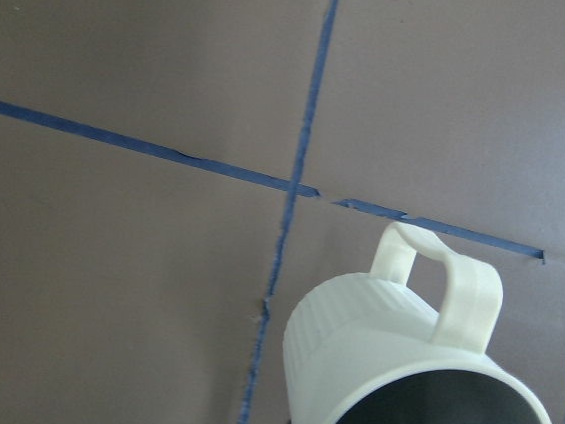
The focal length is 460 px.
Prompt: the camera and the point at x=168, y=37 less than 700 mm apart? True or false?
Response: true

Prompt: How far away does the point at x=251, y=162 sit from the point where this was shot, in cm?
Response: 42.4 cm

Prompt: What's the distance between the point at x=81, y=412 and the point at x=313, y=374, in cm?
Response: 27.0 cm

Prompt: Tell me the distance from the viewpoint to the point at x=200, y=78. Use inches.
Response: 16.1 in

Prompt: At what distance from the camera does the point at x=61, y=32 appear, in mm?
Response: 374 mm

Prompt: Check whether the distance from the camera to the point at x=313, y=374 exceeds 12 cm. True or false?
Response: true

